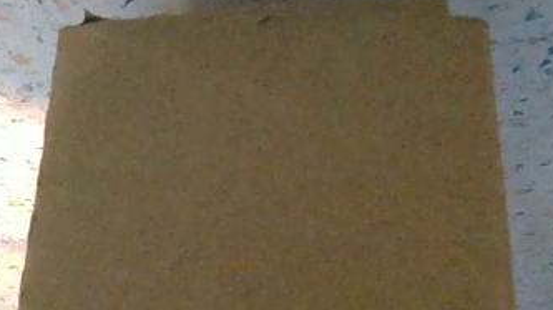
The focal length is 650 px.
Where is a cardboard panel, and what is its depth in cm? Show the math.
Location: (263, 280)
Edges: (22, 285), (512, 285)
Span in the image = 512 - 22 = 490 px
Actual span ≈ 5.1 cm
Distance from the camera = focal length × actual span / span in the image = 650 × 5.1 / 490 = 6.8 cm
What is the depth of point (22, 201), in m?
0.207
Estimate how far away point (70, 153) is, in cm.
7.3
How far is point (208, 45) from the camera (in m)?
0.074
